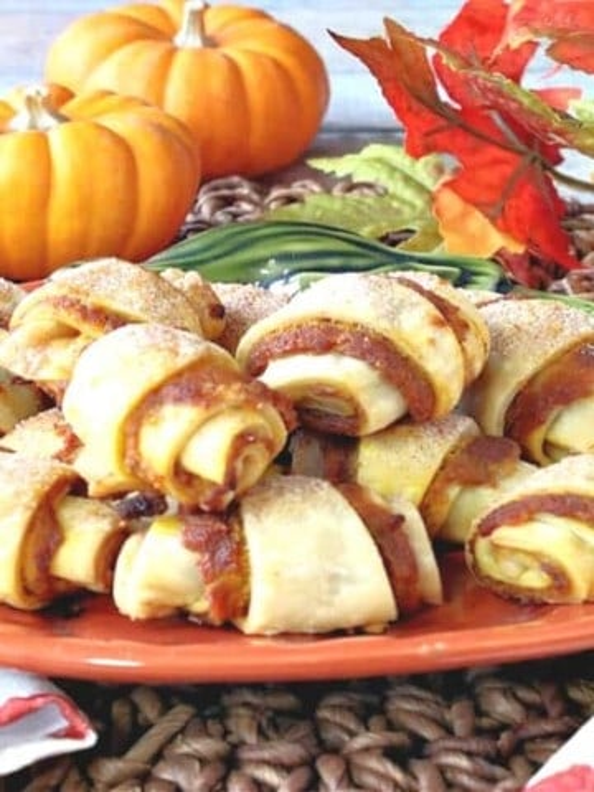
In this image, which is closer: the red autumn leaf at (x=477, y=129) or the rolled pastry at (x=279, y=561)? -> the rolled pastry
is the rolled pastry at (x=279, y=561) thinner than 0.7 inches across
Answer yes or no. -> no
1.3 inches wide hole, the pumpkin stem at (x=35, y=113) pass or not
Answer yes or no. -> yes
